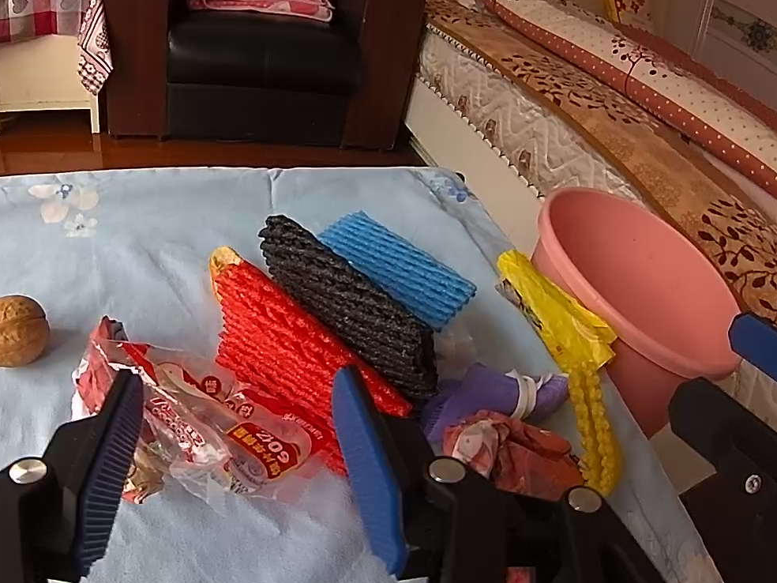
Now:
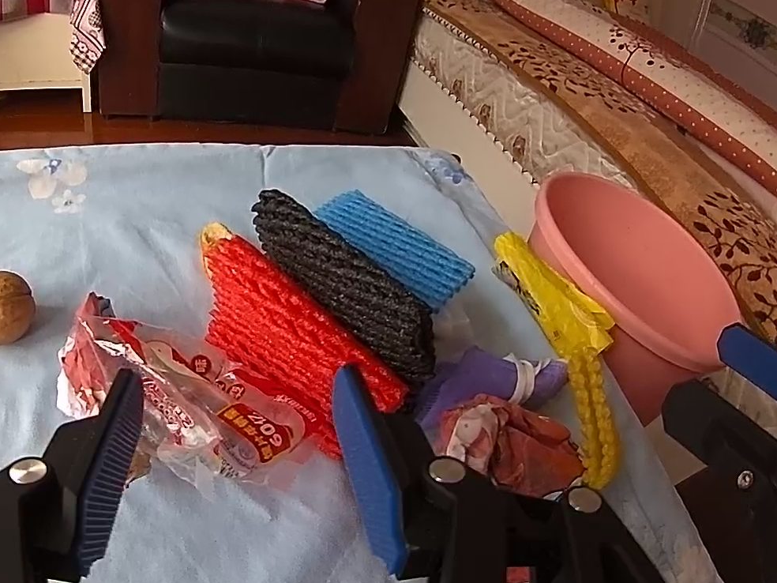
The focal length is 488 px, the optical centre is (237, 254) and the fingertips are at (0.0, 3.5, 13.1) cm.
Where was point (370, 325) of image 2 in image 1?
[374, 346]
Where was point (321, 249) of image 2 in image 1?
[326, 273]
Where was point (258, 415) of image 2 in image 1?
[266, 433]
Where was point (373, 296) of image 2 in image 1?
[375, 318]
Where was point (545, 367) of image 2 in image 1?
[547, 382]
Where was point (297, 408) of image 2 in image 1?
[304, 426]
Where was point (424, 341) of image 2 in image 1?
[425, 360]
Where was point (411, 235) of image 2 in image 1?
[414, 255]
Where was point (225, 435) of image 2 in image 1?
[235, 453]
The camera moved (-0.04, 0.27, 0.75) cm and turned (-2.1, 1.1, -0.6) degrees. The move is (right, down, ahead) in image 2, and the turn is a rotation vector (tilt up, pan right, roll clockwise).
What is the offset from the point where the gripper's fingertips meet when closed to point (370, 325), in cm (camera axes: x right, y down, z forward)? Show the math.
Same point in image 1: (374, 346)
Lens distortion: small
Without the rotation = (374, 346) rotated by (2.1, -1.1, 0.6) degrees = (362, 329)
Parallax in x = 362 - 370 = -8 px, too small to triangulate
Depth by eye ≈ 16.8 cm
Right of the camera ≈ 4.8 cm
Down from the camera ≈ 2.5 cm
Offset = (right, down, depth) - fingertips = (4.8, 2.5, 16.8) - (0.0, 3.5, 13.1) = (4.8, -1.0, 3.7) cm
Is that point where the fingertips would close? no
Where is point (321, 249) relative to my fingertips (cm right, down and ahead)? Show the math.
Same point in image 1: (326, 273)
Lens distortion: small
Without the rotation = (326, 273) rotated by (2.1, -1.1, 0.6) degrees = (316, 256)
Parallax in y = 256 - 249 = 7 px, too small to triangulate
Depth by eye ≈ 18.4 cm
Right of the camera = (x - centre x) × depth / focal length = (321 - 237) × 18.4 / 488 = 3.2 cm
Down from the camera = (y - centre y) × depth / focal length = (249 - 254) × 18.4 / 488 = -0.2 cm
Offset = (right, down, depth) - fingertips = (3.2, -0.2, 18.4) - (0.0, 3.5, 13.1) = (3.2, -3.7, 5.3) cm
Is that point where the fingertips would close? no
